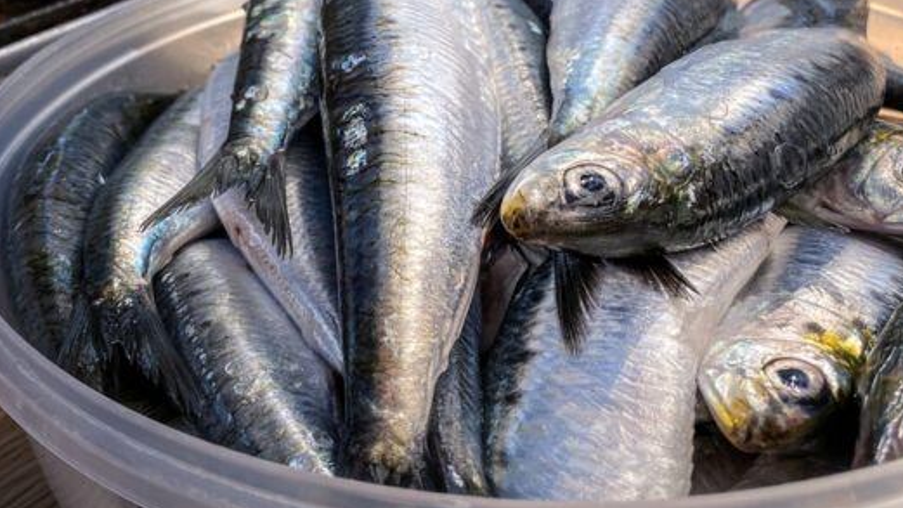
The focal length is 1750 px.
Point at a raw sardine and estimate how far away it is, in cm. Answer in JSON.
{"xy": [401, 184], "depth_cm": 40.1}
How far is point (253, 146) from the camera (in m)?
0.431
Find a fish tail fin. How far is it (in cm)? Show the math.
Pixel: (243, 179)
Endpoints: (175, 193), (285, 193)
Apparent size = 285 - 175 = 110 px
Actual size ≈ 2.6 cm
Depth = focal length * actual size / apparent size = 1750 * 2.6 / 110 = 41.4 cm
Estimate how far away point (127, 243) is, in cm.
43.1
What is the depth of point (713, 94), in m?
0.409
